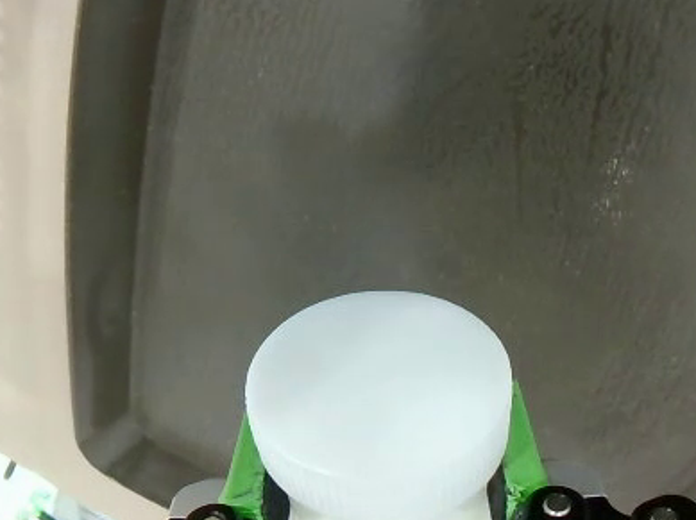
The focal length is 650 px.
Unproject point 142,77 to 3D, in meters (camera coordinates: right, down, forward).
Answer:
(-0.071, -0.063, 0.211)

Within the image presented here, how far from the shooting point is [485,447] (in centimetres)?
11.0

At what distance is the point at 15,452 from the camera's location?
0.409m

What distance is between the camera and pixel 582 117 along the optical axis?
0.588 feet

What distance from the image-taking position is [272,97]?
20.8cm

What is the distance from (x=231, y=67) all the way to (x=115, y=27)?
4.1cm

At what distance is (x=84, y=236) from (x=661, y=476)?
24.8 centimetres

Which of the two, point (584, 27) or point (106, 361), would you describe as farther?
point (106, 361)

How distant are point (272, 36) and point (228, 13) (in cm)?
1.7

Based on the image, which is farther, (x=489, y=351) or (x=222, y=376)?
(x=222, y=376)

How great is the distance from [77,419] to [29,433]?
12.2cm

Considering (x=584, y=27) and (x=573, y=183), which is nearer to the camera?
(x=584, y=27)

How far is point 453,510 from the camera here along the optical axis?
0.113 meters

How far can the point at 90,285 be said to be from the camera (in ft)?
0.820

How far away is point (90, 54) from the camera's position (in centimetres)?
19.1

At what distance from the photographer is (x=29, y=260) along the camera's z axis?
0.293m

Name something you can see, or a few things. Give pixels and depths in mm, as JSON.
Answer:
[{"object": "tray", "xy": [555, 108], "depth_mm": 180}]

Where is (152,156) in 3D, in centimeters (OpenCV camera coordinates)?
(-7.2, -3.9, 23.2)
